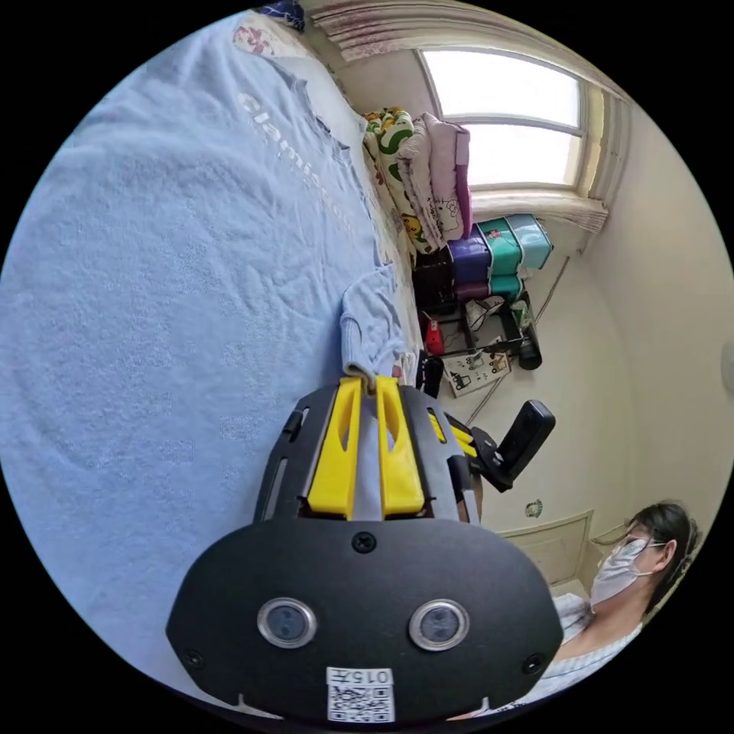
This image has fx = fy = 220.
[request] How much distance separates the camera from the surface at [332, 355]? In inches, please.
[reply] About 8.9 inches
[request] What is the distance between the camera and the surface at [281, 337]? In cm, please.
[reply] About 15.4 centimetres
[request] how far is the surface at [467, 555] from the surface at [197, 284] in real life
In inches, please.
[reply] About 6.3 inches
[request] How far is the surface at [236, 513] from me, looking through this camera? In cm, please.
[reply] About 9.2 centimetres
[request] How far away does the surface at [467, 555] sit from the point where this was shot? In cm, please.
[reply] About 4.1 centimetres
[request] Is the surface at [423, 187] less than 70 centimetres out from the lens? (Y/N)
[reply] N
